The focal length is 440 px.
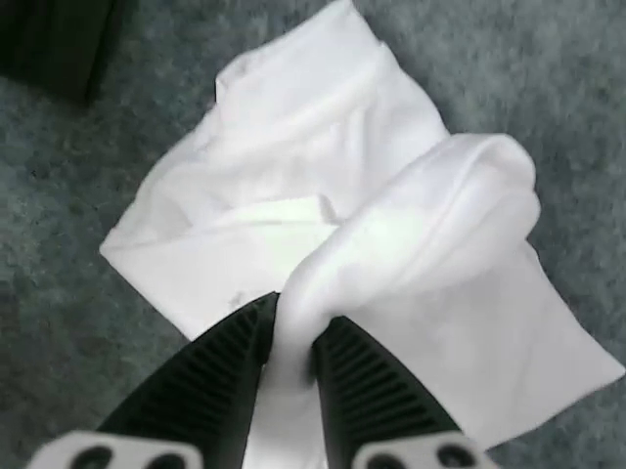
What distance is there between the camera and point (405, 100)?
163 millimetres

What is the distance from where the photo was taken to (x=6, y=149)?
174 millimetres

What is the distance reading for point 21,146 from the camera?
0.571ft

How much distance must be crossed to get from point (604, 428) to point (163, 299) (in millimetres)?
221

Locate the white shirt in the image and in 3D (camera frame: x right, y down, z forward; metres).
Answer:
(294, 166), at (-0.011, -0.026, 0.166)

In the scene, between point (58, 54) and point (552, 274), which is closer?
point (58, 54)

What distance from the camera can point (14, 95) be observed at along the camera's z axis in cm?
16.9

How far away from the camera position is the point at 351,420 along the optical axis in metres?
0.087

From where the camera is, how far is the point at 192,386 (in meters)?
0.091

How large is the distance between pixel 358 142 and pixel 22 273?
150 millimetres

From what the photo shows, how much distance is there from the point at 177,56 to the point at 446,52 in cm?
10.4

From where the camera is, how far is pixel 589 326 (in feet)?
0.674

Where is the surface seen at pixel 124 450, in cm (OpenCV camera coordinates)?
(-3.1, 3.4, 7.0)

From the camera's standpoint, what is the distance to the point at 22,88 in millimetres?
167

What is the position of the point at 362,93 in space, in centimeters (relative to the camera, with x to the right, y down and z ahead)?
(1.4, -5.1, 16.0)

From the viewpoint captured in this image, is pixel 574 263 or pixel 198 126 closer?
pixel 198 126

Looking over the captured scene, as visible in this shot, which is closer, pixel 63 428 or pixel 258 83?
pixel 258 83

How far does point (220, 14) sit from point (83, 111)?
0.213 ft
